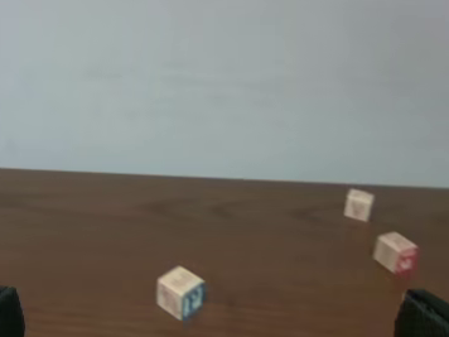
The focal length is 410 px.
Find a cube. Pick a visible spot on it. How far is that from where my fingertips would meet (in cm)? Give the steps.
Where the fingertips would meet: pixel (201, 310), depth ~ 9.5 cm
Cube: pixel (395, 248), depth ~ 43.8 cm
Forward = object depth - fingertip depth = 43.8 - 9.5 = 34.3 cm
Right of the fingertips ~ 20.4 cm
Down from the fingertips ~ 5.5 cm
Distance = sqrt(forward**2 + right**2 + down**2) = sqrt(34.3**2 + 20.4**2 + 5.5**2) = 40.3 cm
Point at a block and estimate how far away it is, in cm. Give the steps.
Location: (182, 285)
Edges: (158, 278), (200, 306)
Apparent span = sqrt((200 - 158)**2 + (306 - 278)**2) = 50 px
Actual span ~ 4.7 cm
Depth = focal length * actual span / apparent span = 410 * 4.7 / 50 = 38.5 cm
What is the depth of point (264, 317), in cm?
37.4
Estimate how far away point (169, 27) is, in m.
0.585
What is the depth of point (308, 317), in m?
0.377
